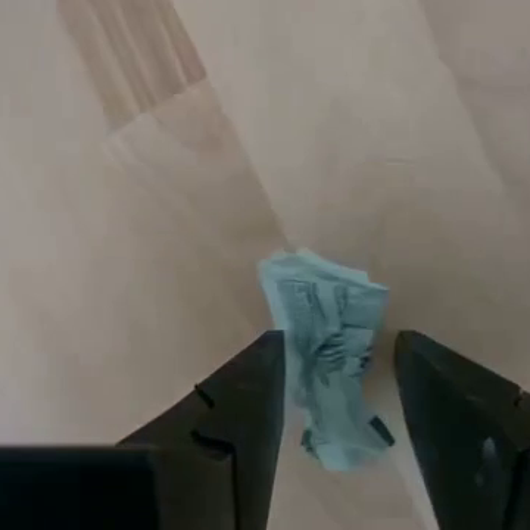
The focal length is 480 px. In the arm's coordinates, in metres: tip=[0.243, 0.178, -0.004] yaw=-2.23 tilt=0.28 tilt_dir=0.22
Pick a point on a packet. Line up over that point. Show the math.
Packet: at (324, 354)
Spot straight below the gripper: (340, 349)
Error right in the picture ≈ -0.003 m
Error up in the picture ≈ -0.001 m
Picture right, in the arm's axes = (cos(yaw), sin(yaw)) = (cos(-2.23), sin(-2.23)) = (-0.612, -0.790)
Picture up, in the arm's axes = (-sin(yaw), cos(yaw)) = (0.790, -0.612)
Move = error right * picture right + error up * picture up = -0.003 * (-0.612, -0.790) + (-0.001) * (0.790, -0.612) = (0.001, 0.003) m
Goal = tip + move = (0.243, 0.178) + (0.001, 0.003) = (0.244, 0.181) m
Length of the move = sqrt(0.001^2 + 0.003^2) = 0.003 m
Lined up before moving (within 0.02 m)? 0.003 < 0.02, so yes
